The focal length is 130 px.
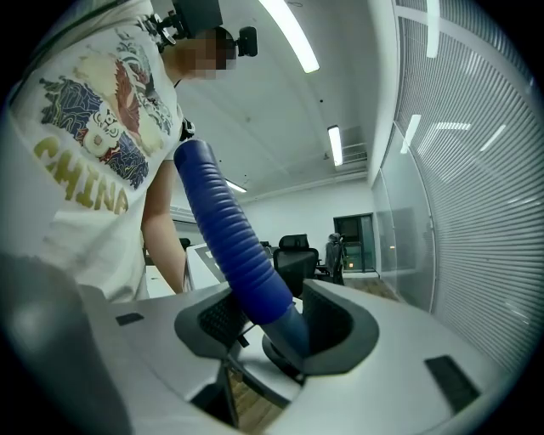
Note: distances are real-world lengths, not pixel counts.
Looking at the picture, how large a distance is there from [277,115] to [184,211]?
15.082 feet

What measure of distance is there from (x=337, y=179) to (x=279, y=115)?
2.779 m

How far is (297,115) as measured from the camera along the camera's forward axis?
2.556m

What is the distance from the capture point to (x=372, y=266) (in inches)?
141.91

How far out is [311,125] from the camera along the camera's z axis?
9.301 ft

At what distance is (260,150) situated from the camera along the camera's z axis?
3601mm

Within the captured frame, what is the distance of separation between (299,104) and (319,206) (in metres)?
3.258

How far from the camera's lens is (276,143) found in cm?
347.1

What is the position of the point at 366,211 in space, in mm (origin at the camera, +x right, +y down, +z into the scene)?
(3065, -163, 3748)

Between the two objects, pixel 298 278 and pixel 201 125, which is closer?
pixel 298 278

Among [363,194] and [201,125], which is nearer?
[201,125]

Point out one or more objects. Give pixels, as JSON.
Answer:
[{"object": "blue ribbed grip", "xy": [234, 246]}]

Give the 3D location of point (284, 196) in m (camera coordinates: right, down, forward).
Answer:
(0.394, -0.830, 5.219)

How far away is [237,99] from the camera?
2099mm

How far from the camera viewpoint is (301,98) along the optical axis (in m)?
2.152

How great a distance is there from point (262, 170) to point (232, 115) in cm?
238.5

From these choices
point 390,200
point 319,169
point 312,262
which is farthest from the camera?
point 319,169

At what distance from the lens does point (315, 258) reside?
4.326 feet
